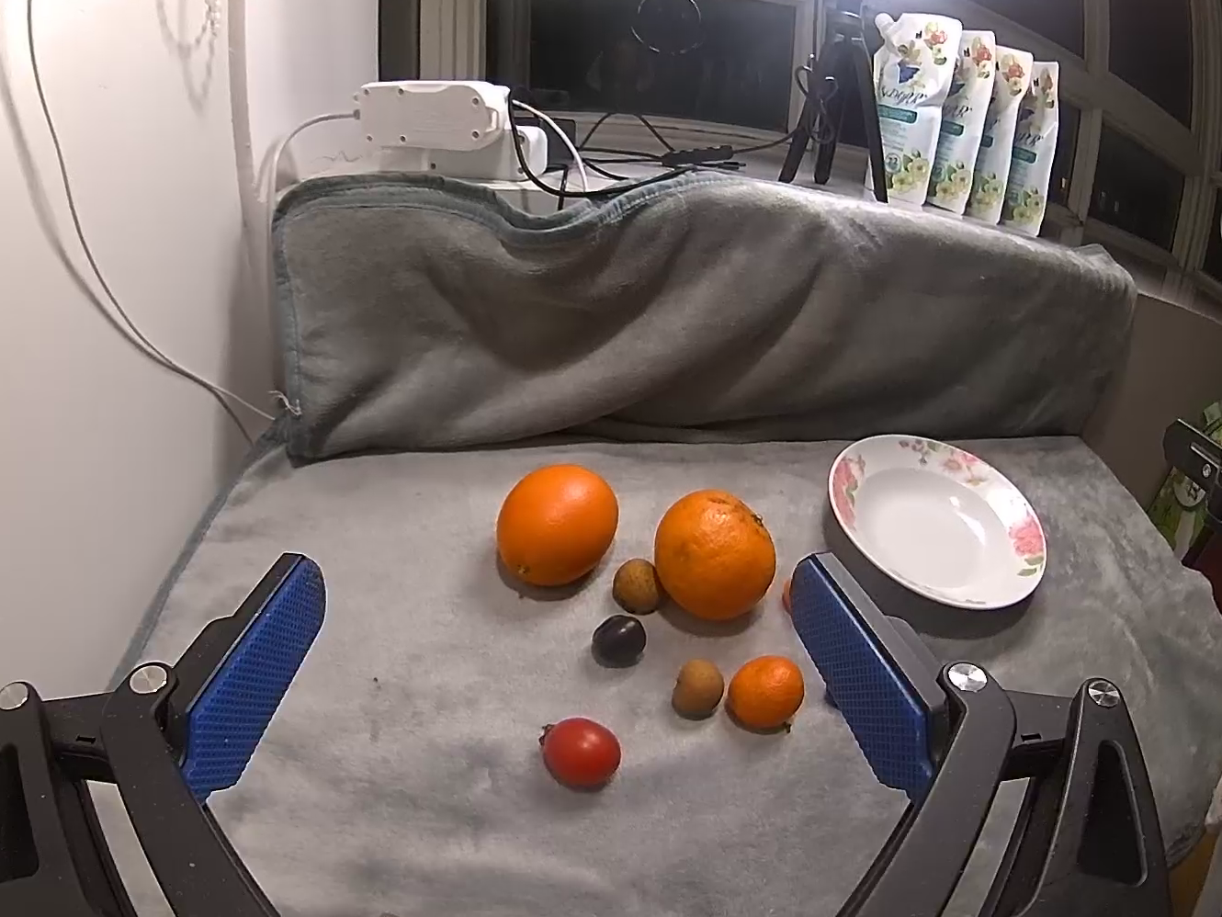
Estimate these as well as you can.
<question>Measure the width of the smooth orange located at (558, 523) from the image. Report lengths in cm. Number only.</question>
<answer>6.8</answer>
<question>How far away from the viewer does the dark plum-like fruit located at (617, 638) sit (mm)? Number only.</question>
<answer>263</answer>
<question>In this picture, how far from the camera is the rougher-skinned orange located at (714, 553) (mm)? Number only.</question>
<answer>268</answer>
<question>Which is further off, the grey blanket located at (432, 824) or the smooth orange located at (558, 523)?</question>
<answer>smooth orange</answer>
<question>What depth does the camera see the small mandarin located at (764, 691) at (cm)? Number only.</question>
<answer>22.4</answer>
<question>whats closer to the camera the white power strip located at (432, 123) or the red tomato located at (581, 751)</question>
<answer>red tomato</answer>
